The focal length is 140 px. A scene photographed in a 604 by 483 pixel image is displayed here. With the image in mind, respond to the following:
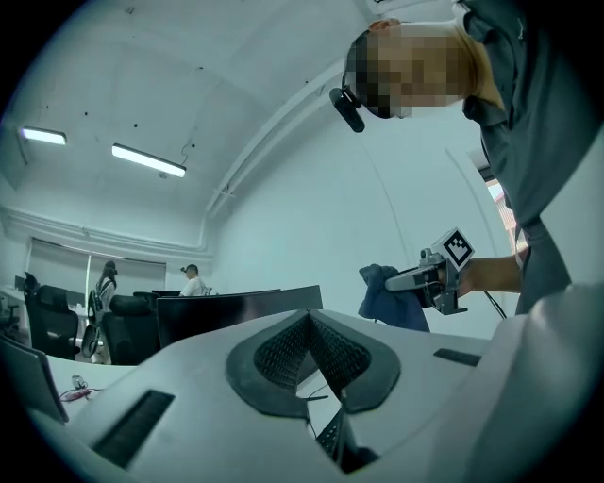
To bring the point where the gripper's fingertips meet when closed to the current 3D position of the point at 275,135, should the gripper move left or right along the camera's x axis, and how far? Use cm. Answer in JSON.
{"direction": "left", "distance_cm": 34.7}

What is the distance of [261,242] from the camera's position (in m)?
1.756

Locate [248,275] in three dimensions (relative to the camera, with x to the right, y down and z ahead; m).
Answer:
(-0.759, 0.484, 1.848)

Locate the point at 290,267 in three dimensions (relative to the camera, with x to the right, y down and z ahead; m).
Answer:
(-0.139, 0.267, 1.394)

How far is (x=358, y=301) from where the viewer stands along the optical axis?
0.927 meters

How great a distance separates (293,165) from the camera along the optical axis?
1.613 m

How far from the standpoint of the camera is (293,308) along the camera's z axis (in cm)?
51.5

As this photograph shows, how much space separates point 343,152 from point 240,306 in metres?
1.422

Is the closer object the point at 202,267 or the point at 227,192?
the point at 227,192

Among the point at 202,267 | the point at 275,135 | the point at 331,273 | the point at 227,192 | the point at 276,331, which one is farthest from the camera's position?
the point at 202,267

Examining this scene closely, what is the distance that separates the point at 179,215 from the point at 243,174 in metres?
1.658

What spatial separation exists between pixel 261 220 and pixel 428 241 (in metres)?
1.756

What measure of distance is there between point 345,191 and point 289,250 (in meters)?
0.773

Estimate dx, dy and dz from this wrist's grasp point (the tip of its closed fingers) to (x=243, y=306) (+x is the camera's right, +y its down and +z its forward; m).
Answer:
(-0.185, 0.140, 0.271)

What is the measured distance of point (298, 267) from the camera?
132.7 centimetres

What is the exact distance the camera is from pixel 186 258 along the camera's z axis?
244.7 centimetres

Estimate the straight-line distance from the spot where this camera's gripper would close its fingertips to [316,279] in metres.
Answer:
1.110

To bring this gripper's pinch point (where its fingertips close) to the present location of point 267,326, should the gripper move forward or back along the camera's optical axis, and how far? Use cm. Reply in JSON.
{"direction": "back", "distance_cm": 2.9}

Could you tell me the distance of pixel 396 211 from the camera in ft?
2.843

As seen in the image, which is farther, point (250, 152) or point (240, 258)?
point (240, 258)

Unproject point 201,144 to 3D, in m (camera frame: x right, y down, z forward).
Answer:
(-1.615, -1.512, 1.705)

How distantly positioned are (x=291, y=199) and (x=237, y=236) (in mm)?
1248

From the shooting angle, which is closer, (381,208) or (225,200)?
(381,208)

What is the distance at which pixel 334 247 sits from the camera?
112.3cm

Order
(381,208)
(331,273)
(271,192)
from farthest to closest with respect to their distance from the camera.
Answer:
1. (271,192)
2. (331,273)
3. (381,208)

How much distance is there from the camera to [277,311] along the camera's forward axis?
461 millimetres

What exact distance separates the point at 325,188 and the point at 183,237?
270.1cm
